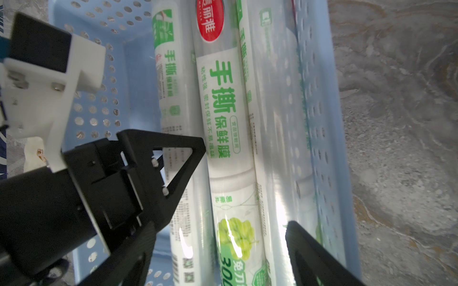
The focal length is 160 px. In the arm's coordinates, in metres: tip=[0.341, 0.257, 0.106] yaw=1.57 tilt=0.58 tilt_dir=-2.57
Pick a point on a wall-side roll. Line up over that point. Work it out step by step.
Wall-side roll: pixel (273, 124)
Where the gripper would land: (243, 202)
Offset right in the image ≈ 0.025 m
Offset up in the image ≈ 0.065 m
Image right, in the arm's axes = (cos(yaw), sin(yaw)) = (cos(1.57), sin(1.57)) = (0.001, 1.000)
Image up, in the arm's axes = (-sin(yaw), cos(yaw)) = (-1.000, 0.001)
Move = offset right · image right + offset up · image up = 0.025 · (0.001, 1.000) + 0.065 · (-1.000, 0.001) = (-0.065, 0.025) m
New position = tip + move = (0.341, 0.257) + (-0.065, 0.025) = (0.276, 0.282) m
Distance to move = √((-0.065)² + 0.025²) = 0.070 m
Lined up to begin with (within 0.02 m)? 0.070 ≥ 0.02, so no
